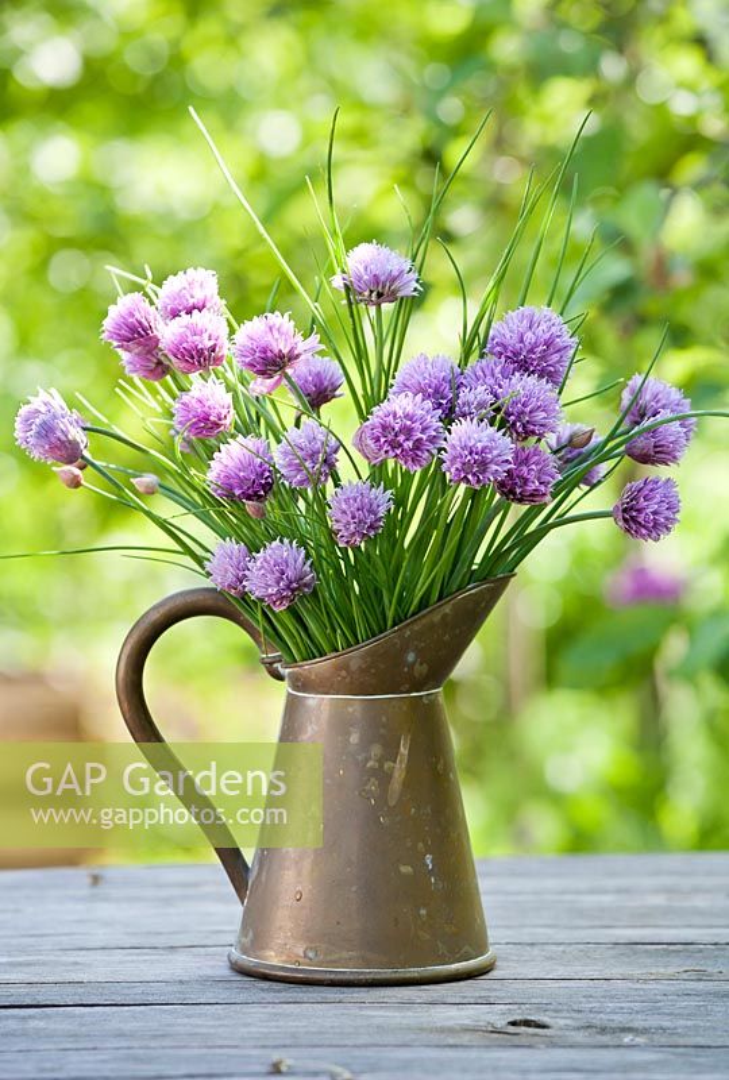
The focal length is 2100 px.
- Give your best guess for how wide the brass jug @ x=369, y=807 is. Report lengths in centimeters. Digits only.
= 13.2
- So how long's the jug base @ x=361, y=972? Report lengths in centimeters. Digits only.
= 10.4
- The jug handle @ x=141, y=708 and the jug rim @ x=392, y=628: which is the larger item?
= jug handle
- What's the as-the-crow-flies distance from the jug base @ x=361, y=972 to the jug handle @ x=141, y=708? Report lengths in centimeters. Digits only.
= 14.5
